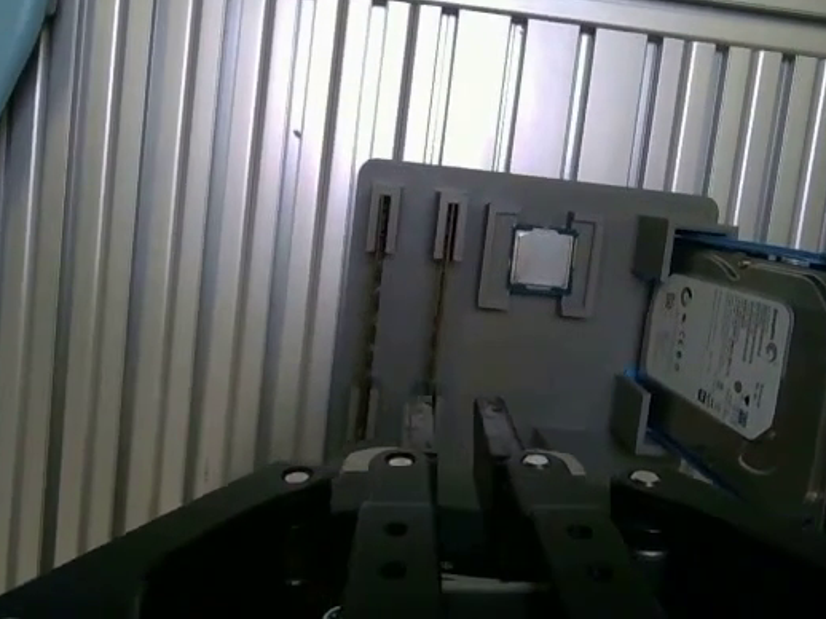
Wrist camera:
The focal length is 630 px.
To carry something from the processor chip at [542, 262] over to the hard drive, which direction in the camera image does the arm travel, left or right?
(A) right (B) left
Answer:
A
Suppose someone at the camera is told the ram is rightward of the hard drive. Were they told the truth?
(A) yes (B) no
Answer:
B
Suppose the processor chip at [542, 262] gets flicked horizontally so it leaves the picture as soon as possible. Does it go right or left?
(A) right (B) left
Answer:
A
